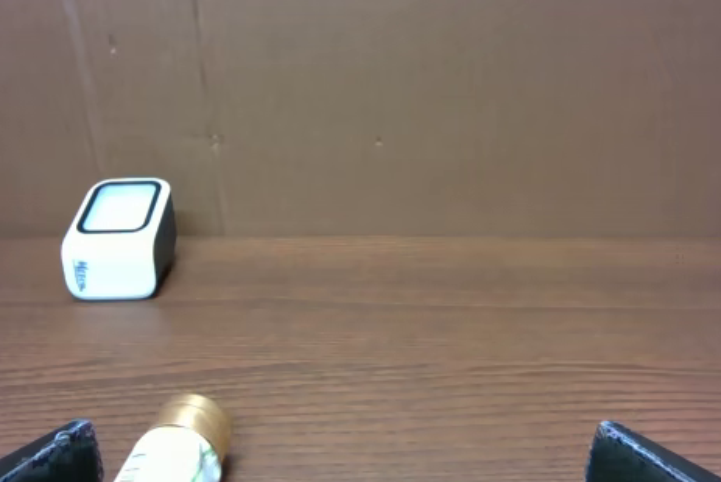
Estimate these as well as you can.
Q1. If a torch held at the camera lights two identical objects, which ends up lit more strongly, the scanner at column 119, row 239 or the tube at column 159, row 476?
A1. the tube

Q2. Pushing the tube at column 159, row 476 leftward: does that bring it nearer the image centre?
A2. no

